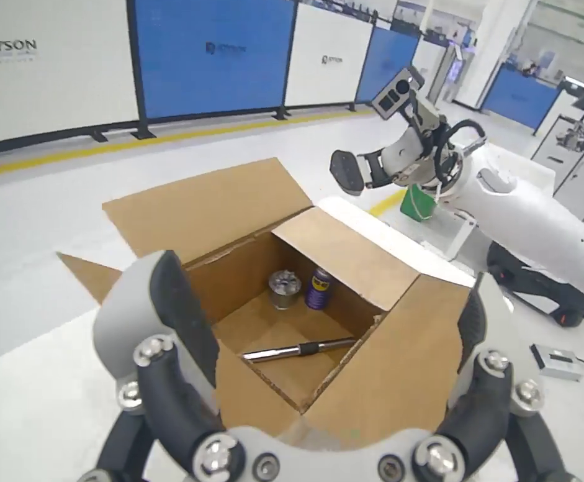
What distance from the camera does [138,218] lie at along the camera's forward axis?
40.3cm

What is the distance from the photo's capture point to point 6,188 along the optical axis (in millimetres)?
1708

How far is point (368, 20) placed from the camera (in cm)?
347.8

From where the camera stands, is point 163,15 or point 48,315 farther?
point 163,15

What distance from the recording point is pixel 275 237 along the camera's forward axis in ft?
1.70

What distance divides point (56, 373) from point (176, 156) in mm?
2123

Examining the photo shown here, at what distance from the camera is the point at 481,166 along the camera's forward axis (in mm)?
385

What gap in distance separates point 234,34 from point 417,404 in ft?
9.68

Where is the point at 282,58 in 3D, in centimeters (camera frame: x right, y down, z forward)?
(-9.2, -177.4, 297.2)

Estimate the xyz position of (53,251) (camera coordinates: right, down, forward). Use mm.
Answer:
(-1083, 50, 1428)

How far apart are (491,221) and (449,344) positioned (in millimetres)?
198

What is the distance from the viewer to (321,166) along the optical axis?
105.31 inches

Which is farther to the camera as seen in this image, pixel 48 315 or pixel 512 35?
pixel 512 35

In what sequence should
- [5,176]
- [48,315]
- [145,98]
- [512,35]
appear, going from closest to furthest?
[48,315], [5,176], [145,98], [512,35]

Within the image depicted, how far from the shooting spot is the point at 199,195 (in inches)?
18.14

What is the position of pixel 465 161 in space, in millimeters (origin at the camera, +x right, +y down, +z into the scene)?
(226, -104, 368)

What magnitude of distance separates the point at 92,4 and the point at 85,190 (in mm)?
1074

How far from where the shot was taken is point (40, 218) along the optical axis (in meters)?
1.58

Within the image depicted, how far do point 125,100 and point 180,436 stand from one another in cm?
264.4

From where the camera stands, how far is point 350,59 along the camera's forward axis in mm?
3642

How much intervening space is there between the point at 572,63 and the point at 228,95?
22.278 feet

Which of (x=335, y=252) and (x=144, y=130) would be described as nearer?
(x=335, y=252)

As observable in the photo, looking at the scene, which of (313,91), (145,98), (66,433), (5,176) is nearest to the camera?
(66,433)
